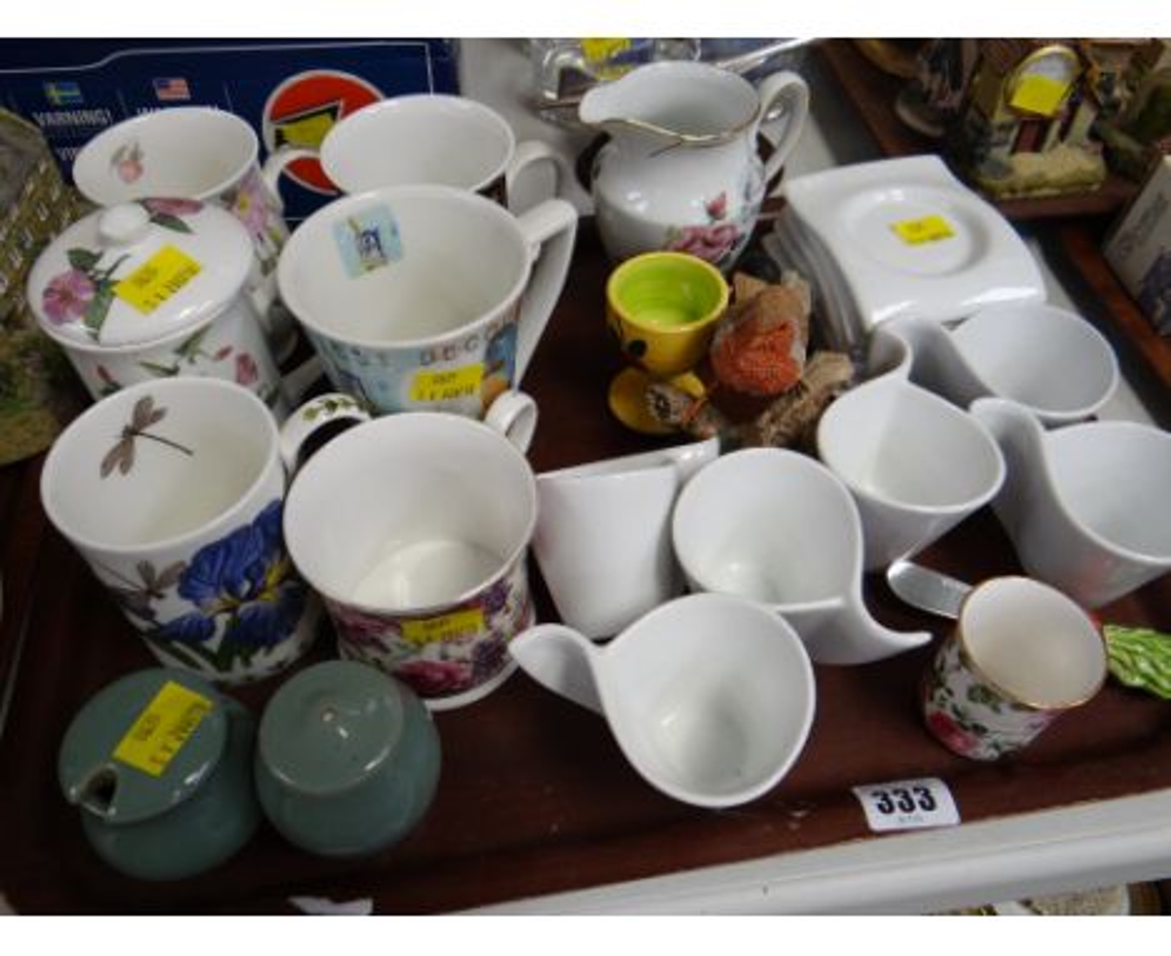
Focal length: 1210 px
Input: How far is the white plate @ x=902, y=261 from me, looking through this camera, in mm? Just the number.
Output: 483
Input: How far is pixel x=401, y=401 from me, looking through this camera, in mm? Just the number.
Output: 413
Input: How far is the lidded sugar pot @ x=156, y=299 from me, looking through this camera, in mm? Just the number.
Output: 390
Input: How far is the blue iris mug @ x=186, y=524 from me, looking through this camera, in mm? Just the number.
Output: 429
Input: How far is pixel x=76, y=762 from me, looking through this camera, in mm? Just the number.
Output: 348
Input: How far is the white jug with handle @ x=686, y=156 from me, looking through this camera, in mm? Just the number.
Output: 460
